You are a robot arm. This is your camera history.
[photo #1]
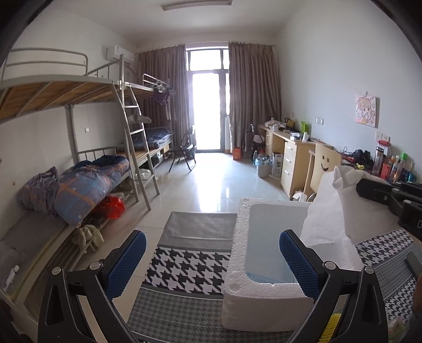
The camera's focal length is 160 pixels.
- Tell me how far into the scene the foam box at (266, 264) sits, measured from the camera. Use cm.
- 26.1 cm.
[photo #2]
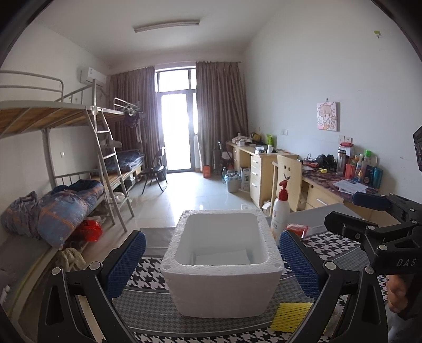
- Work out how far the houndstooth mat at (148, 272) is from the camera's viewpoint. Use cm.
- 35.8 cm.
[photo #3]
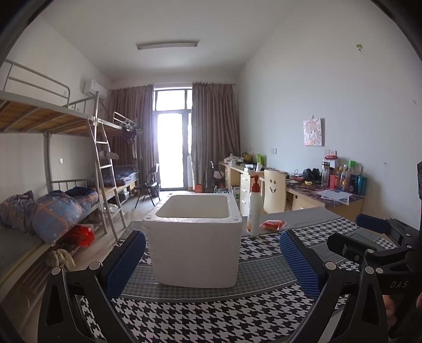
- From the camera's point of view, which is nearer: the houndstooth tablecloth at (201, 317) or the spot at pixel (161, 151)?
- The houndstooth tablecloth at (201, 317).
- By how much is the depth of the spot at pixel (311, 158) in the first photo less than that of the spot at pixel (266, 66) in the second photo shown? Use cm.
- 87.7 cm.
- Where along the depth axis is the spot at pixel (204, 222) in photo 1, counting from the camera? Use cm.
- 46.3 cm.
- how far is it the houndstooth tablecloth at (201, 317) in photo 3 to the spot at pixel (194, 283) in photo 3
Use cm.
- 7.9 cm.
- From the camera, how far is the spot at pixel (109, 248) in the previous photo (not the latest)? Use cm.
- 136.0 cm.
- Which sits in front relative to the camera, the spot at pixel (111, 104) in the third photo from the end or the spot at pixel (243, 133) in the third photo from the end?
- The spot at pixel (111, 104) in the third photo from the end.
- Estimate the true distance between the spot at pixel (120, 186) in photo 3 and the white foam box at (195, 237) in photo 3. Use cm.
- 286.6 cm.
